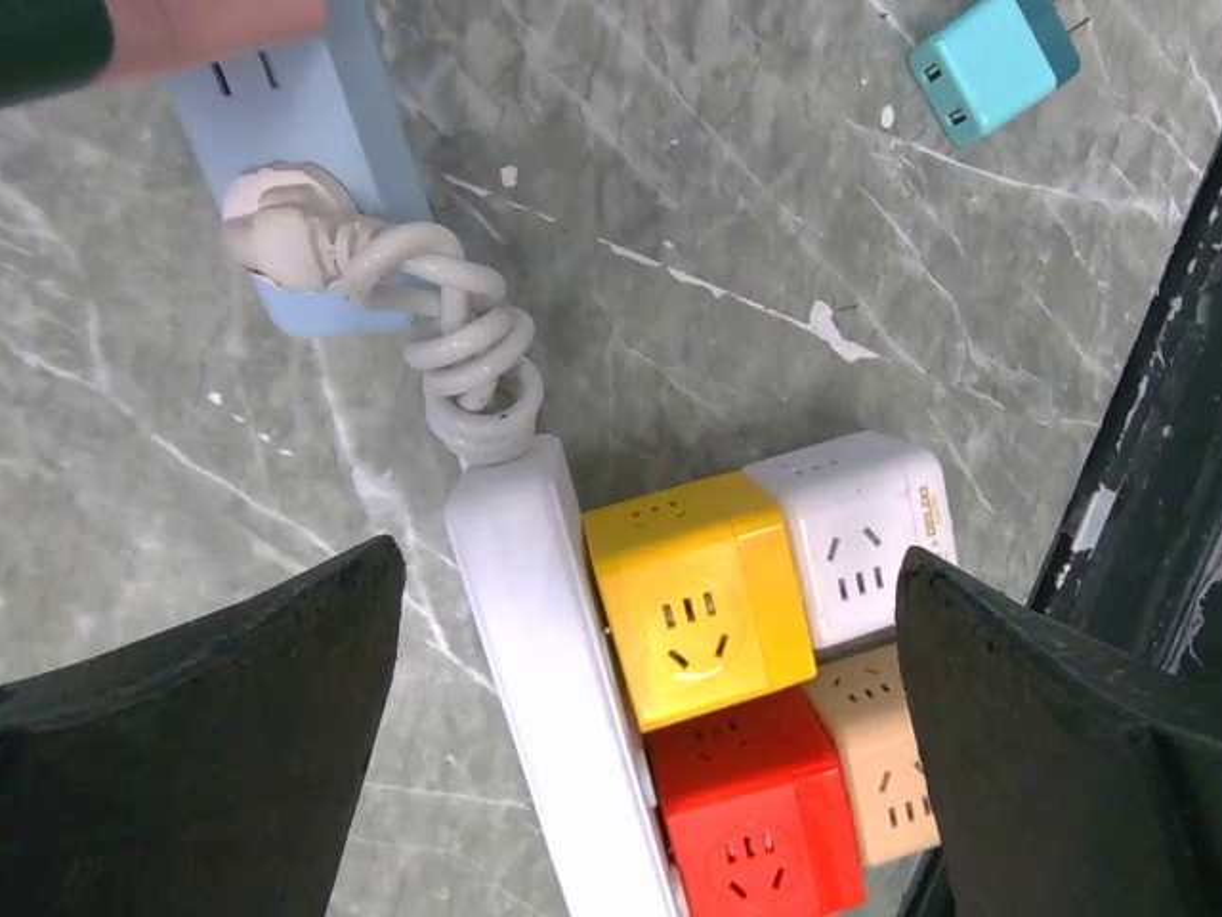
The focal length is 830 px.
Does the plug @ (688, 545) have a width larger than 31mm?
yes

How much distance separates the camera from the blue cube socket @ (997, 58) (millimeters)? Just the number.
288

Along the viewing direction, how far away is the plug @ (688, 545) (millimeters)? Just the number.
245

